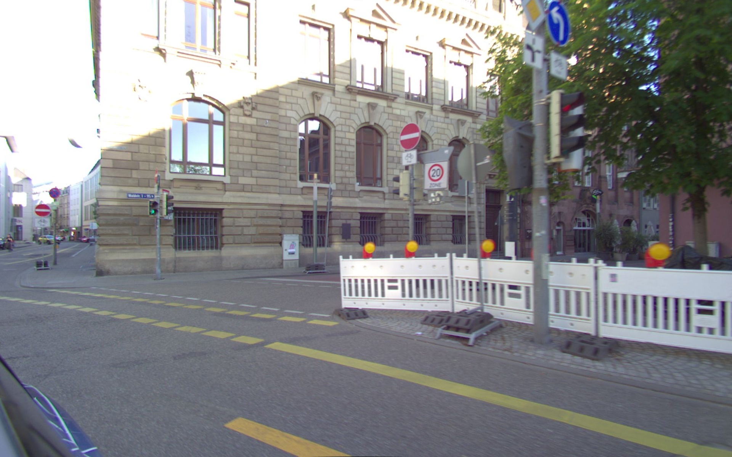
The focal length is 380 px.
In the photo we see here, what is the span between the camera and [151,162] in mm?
15738

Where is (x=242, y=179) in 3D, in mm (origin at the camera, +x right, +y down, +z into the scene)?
(-5414, -2140, 17474)

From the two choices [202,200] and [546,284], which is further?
[202,200]

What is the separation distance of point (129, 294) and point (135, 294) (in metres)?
0.17

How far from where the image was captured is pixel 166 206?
576 inches

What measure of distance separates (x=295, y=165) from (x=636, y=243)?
23.9 meters

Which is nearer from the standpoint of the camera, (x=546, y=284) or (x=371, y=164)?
(x=546, y=284)

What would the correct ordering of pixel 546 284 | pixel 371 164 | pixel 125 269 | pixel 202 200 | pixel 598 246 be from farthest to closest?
pixel 598 246
pixel 371 164
pixel 202 200
pixel 125 269
pixel 546 284

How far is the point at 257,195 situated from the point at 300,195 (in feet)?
7.30

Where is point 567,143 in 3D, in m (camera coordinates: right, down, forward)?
(2.61, -1.03, 4.79)

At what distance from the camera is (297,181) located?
18924 millimetres

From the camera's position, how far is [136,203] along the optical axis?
15.4m

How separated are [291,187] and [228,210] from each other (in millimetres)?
3250

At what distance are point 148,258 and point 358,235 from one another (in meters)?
9.88

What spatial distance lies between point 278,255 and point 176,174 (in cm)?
559

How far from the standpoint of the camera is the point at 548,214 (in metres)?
4.83

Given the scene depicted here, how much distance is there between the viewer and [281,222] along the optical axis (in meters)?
18.3

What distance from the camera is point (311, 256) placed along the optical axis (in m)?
19.1

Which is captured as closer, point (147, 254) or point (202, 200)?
point (147, 254)

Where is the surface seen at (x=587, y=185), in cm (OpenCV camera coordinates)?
(1835, -326, 3077)

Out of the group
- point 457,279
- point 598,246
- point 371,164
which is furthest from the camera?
point 598,246

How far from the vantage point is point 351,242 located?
2025cm

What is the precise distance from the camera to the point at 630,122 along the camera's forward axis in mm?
6569
